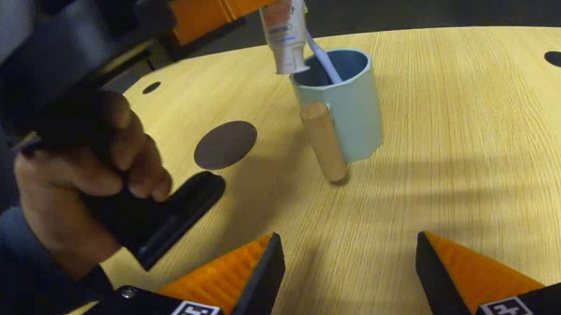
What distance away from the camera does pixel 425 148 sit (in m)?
0.266

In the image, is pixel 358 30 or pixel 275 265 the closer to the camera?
pixel 275 265

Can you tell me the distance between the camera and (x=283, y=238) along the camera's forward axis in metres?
0.262

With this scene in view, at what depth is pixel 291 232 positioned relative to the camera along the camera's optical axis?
263 mm

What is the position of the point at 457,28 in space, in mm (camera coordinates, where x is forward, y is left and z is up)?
(390, -302, 251)

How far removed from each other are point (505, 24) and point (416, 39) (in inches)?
6.92

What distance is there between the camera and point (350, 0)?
432 millimetres

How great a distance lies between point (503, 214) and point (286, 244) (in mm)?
190

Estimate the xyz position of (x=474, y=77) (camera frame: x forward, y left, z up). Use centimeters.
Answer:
(30.0, -24.7, 11.2)

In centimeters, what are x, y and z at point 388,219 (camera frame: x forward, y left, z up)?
(23.3, -9.0, -6.3)

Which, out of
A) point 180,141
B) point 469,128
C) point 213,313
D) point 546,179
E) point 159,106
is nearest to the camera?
point 213,313

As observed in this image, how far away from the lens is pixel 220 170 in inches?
14.35

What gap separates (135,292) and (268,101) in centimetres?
38.2

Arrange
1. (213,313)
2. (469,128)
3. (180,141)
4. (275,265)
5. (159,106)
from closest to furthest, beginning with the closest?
(213,313), (275,265), (469,128), (180,141), (159,106)

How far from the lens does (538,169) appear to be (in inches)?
7.45

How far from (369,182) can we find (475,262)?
0.170 meters

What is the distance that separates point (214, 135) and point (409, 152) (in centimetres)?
27.6

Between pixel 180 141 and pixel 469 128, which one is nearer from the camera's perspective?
pixel 469 128

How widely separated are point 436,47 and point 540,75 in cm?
17.5

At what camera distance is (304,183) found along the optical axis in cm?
29.8

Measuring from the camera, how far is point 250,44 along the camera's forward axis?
607 mm

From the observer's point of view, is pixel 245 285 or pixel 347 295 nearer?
pixel 245 285

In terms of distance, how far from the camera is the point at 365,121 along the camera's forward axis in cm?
25.3
